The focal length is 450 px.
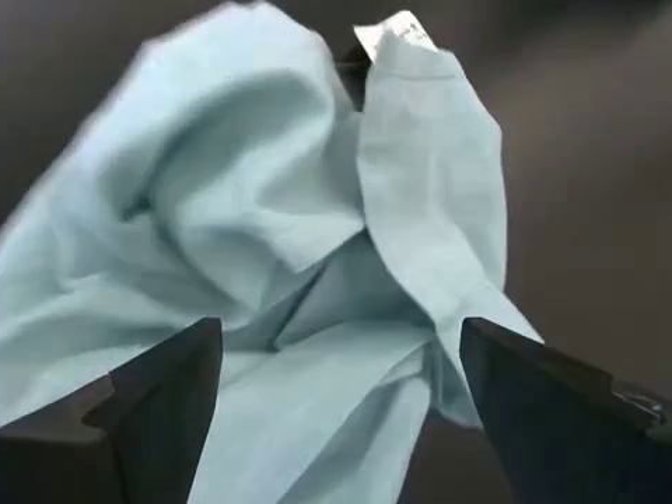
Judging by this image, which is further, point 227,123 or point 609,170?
point 609,170

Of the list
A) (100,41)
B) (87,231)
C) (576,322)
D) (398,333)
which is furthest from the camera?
(576,322)

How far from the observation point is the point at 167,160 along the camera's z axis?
0.538 feet

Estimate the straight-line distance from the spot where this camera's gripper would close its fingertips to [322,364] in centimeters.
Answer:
7.1

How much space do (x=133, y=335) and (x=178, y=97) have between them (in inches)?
3.56

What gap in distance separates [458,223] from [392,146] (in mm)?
47

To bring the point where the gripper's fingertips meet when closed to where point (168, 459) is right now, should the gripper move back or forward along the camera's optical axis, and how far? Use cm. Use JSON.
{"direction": "back", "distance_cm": 3.7}

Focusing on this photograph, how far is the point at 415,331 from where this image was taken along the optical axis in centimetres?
19.1

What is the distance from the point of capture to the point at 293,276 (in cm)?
18.1

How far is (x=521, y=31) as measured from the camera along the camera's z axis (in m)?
0.263

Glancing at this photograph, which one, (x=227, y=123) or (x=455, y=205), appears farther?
(x=455, y=205)

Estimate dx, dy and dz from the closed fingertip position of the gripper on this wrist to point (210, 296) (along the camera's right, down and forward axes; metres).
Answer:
(-0.052, -0.002, 0.068)

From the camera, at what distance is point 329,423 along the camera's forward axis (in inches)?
6.30

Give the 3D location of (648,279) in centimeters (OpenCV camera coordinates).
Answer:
(16.9, 1.5, 25.8)

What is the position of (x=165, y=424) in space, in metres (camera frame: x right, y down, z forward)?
(-0.028, 0.028, 0.072)

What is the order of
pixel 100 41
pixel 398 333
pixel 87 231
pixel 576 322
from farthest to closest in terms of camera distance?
pixel 576 322 → pixel 100 41 → pixel 398 333 → pixel 87 231

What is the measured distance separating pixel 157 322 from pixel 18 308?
0.161 ft

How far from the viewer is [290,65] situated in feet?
0.524

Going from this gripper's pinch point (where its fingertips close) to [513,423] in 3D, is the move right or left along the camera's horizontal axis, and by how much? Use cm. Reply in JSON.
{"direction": "right", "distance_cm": 3.1}

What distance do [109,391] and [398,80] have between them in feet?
0.577

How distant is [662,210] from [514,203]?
9.0 cm

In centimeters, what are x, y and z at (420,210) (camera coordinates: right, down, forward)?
(3.5, -1.8, 19.6)

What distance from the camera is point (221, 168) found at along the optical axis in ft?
0.544

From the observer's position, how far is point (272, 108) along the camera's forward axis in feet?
0.538

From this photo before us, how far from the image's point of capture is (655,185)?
0.877ft

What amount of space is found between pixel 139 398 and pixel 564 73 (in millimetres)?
283

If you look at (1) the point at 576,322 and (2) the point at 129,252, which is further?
(1) the point at 576,322
